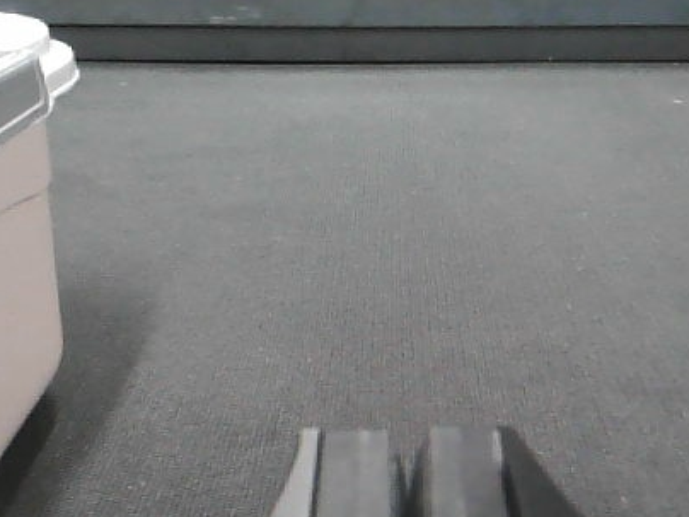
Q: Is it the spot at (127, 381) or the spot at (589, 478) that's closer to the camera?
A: The spot at (589, 478)
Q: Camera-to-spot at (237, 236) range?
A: About 546 millimeters
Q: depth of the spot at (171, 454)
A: About 342 millimeters
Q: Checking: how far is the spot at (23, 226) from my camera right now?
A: About 329 millimeters
